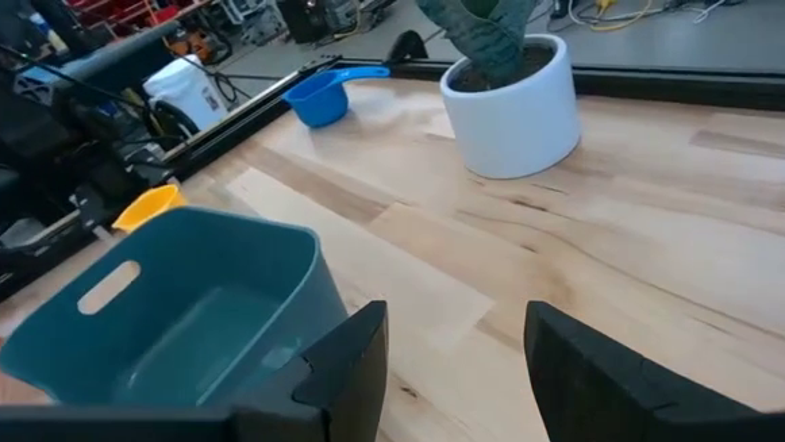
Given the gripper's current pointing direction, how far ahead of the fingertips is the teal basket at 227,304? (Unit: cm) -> The forward offset of the teal basket at 227,304 from the gripper's fingertips along the gripper's pointing direction is 21.6 cm.
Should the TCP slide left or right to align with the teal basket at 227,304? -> To reach the teal basket at 227,304, the hand has to go left.
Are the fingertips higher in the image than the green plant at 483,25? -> No.
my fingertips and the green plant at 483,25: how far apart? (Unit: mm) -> The Euclidean distance from the gripper fingertips to the green plant at 483,25 is 253 mm.
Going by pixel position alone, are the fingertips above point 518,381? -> Yes.
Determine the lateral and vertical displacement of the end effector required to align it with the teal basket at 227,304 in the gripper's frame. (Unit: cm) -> The sideways and vertical offset from the gripper's axis to the teal basket at 227,304 is 16.4 cm to the left and 11.1 cm down.
